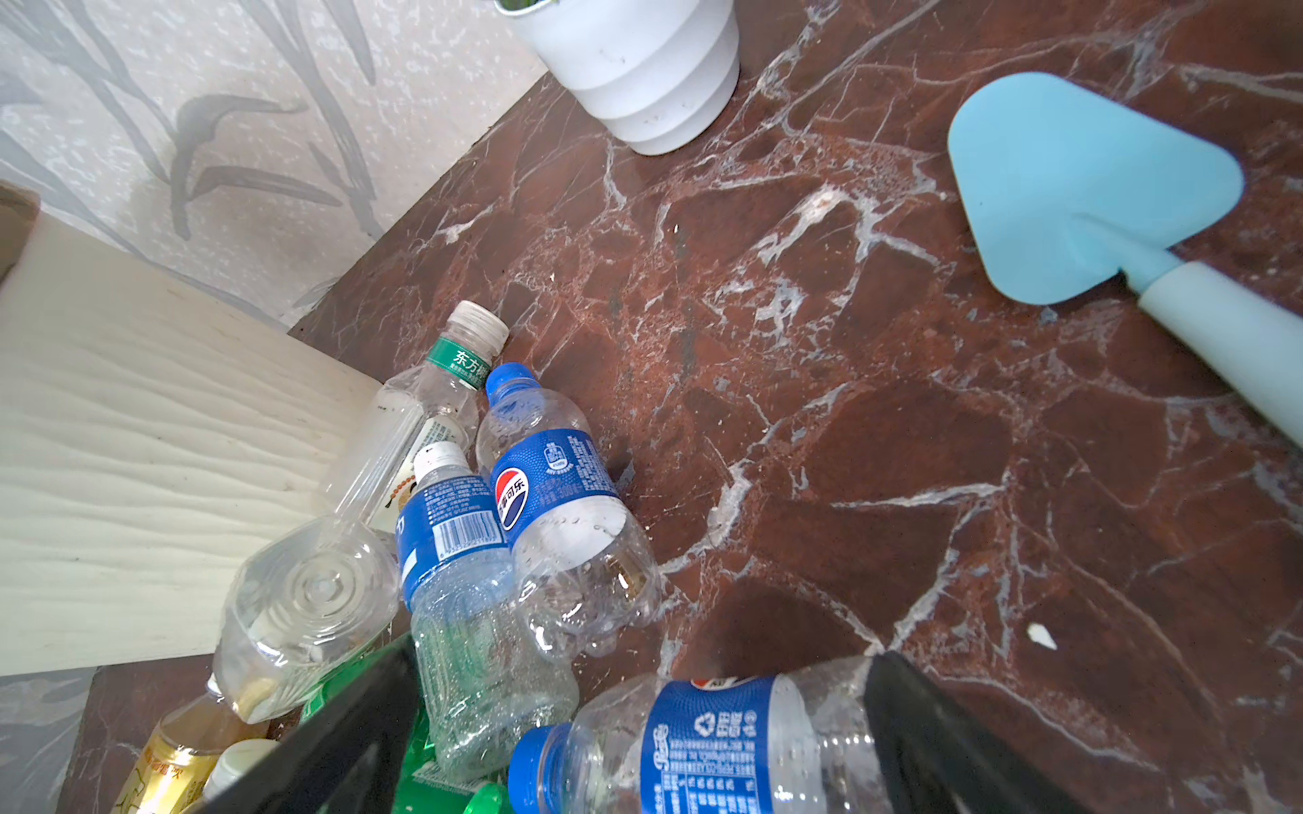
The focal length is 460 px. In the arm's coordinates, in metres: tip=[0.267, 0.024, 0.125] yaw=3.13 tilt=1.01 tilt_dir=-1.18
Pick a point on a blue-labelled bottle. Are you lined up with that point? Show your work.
Blue-labelled bottle: pixel (586, 566)
Where the gripper would land if it went straight down: (783, 652)
Gap right in the image ≈ -0.058 m
Gap up in the image ≈ 0.029 m
Image right, in the arm's axes = (cos(yaw), sin(yaw)) = (cos(3.13), sin(3.13)) = (-1.000, 0.012)
Image up, in the arm's axes = (-sin(yaw), cos(yaw)) = (-0.012, -1.000)
Move = gap right × image right + gap up × image up = -0.058 × (-1.000, 0.012) + 0.029 × (-0.012, -1.000) = (0.058, -0.030) m
New position = tip + move = (0.267, 0.024) + (0.058, -0.030) = (0.325, -0.006) m
Distance to move = √(0.058² + (-0.030)²) = 0.065 m
Lined up (within 0.02 m)? 0.065 ≥ 0.02, so no
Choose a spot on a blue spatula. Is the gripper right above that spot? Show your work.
Blue spatula: pixel (1088, 184)
Where the gripper would land if it went straight down: (783, 652)
Gap right in the image ≈ 0.139 m
Gap up in the image ≈ 0.151 m
Image right, in the arm's axes = (cos(yaw), sin(yaw)) = (cos(3.13), sin(3.13)) = (-1.000, 0.012)
Image up, in the arm's axes = (-sin(yaw), cos(yaw)) = (-0.012, -1.000)
Move = gap right × image right + gap up × image up = 0.139 × (-1.000, 0.012) + 0.151 × (-0.012, -1.000) = (-0.141, -0.149) m
New position = tip + move = (0.267, 0.024) + (-0.141, -0.149) = (0.126, -0.125) m
Distance to move = √((-0.141)² + (-0.149)²) = 0.205 m
Lined up (within 0.02 m)? 0.205 ≥ 0.02, so no
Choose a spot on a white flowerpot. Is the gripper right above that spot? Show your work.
White flowerpot: pixel (645, 57)
Where the gripper would land if it went straight down: (783, 652)
Gap right in the image ≈ -0.016 m
Gap up in the image ≈ 0.273 m
Image right, in the arm's axes = (cos(yaw), sin(yaw)) = (cos(3.13), sin(3.13)) = (-1.000, 0.012)
Image up, in the arm's axes = (-sin(yaw), cos(yaw)) = (-0.012, -1.000)
Move = gap right × image right + gap up × image up = -0.016 × (-1.000, 0.012) + 0.273 × (-0.012, -1.000) = (0.013, -0.273) m
New position = tip + move = (0.267, 0.024) + (0.013, -0.273) = (0.280, -0.249) m
Distance to move = √(0.013² + (-0.273)²) = 0.273 m
Lined up (within 0.02 m)? 0.273 ≥ 0.02, so no
